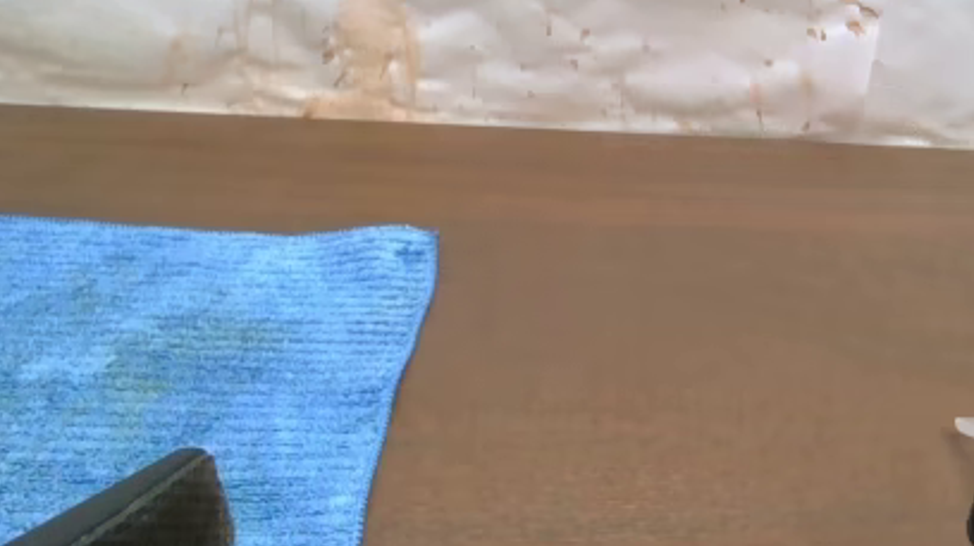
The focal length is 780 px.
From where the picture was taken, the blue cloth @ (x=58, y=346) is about 36 centimeters away.
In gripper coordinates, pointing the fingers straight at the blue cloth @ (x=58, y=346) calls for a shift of 26 centimeters left and 14 centimeters down.
